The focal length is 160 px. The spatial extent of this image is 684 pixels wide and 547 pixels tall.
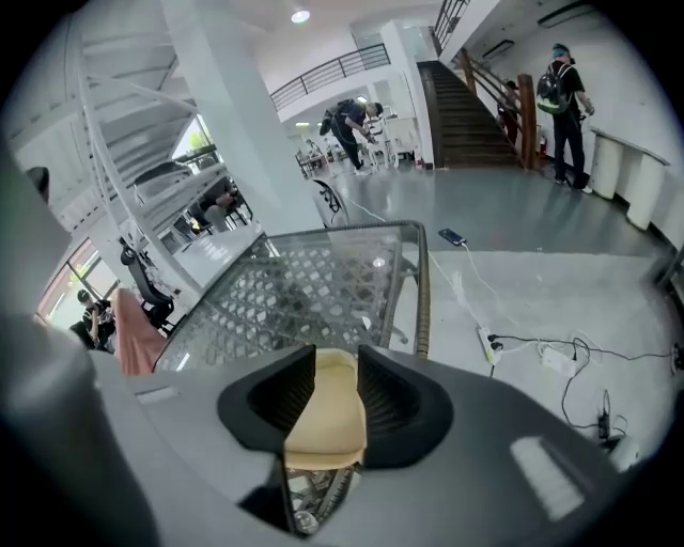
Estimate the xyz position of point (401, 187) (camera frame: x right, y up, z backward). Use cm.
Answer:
(63.5, 86.2, -152.4)

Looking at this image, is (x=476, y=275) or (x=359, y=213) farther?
(x=359, y=213)

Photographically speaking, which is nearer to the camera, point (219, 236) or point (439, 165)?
point (219, 236)

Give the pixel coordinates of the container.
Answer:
[325,410]

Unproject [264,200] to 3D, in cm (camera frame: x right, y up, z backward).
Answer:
(-34.8, 31.9, -66.6)

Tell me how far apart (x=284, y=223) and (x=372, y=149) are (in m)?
2.424

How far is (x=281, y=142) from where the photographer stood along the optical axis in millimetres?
616

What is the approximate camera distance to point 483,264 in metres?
0.594

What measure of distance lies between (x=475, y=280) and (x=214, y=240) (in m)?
1.669

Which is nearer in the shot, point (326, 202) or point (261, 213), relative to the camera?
point (261, 213)

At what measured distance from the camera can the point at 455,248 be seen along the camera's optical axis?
712 mm

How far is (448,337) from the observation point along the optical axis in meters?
0.470

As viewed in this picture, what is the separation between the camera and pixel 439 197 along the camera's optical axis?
3.779ft

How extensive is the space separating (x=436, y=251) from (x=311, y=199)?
723 millimetres

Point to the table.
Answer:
(309, 278)

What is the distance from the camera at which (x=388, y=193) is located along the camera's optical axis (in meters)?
1.488

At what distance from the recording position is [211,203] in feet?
4.468

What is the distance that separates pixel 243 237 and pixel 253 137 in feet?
1.875

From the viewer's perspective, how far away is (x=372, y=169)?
8.100ft
